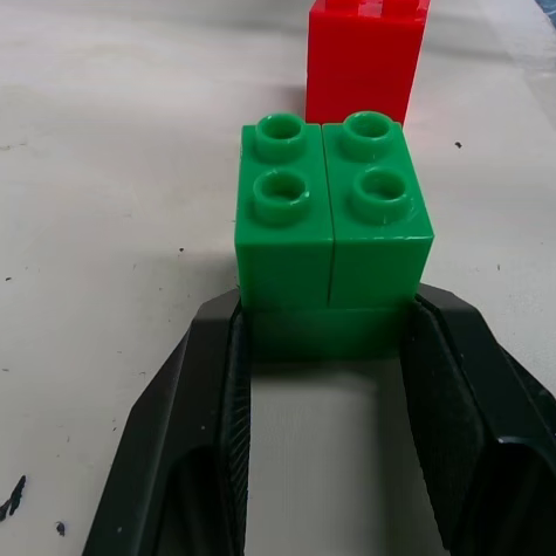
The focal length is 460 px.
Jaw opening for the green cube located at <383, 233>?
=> Approximately 0.6 inches.
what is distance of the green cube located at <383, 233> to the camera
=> About 3.0 inches.
